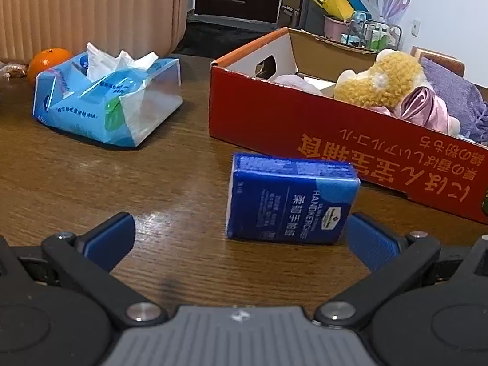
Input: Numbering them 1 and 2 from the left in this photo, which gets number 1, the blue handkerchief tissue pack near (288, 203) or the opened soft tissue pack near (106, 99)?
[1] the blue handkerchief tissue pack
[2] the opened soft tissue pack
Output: [2]
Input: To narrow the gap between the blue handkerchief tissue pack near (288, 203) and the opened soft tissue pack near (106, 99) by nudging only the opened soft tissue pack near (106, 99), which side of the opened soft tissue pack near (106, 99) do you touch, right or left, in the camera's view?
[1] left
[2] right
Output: [1]
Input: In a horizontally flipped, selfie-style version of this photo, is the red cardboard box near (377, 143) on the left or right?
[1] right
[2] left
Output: [2]
